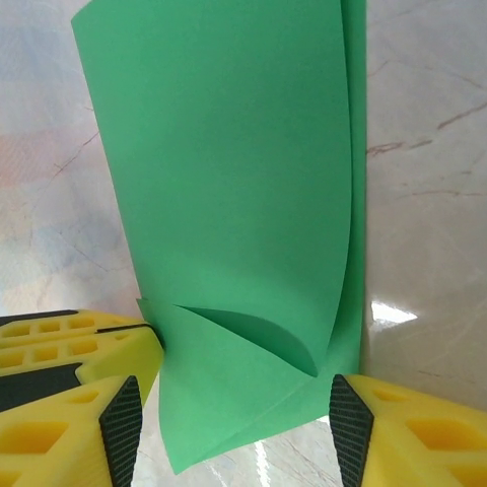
Question: how far do the fingers have to go forward to get to the green paper near (225, 114)
Answer: 3.7 centimetres along the approach axis.

Question: need to line up on the green paper near (225, 114), how much each way
Answer: Jog 0.2 centimetres to the left and 5.8 centimetres up.

